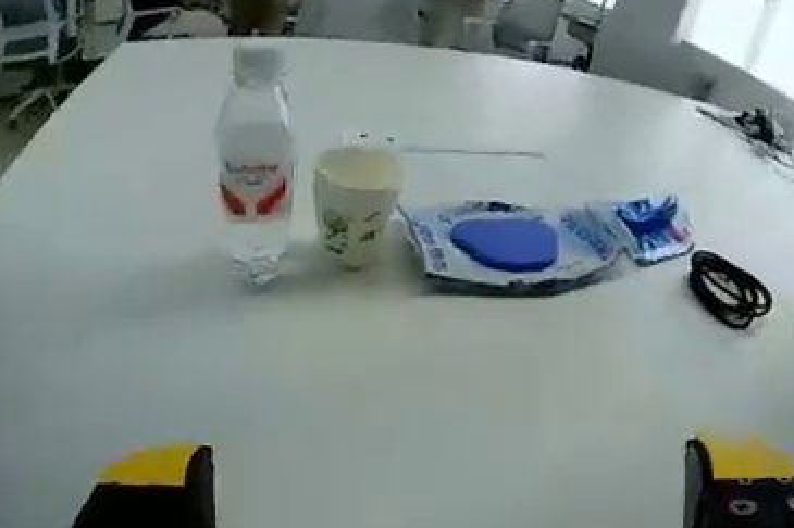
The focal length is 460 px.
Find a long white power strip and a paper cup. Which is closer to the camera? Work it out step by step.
Long white power strip: at (436, 148), depth ≈ 60.1 cm
Paper cup: at (357, 205), depth ≈ 33.0 cm
Depths: 33.0 < 60.1
Closer to the camera: paper cup
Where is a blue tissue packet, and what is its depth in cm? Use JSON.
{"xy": [644, 224], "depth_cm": 51.2}
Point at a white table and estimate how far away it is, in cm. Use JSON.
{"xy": [392, 383], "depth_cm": 29.3}
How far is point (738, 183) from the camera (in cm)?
84.2
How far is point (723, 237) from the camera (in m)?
0.596
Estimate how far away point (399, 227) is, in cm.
43.7
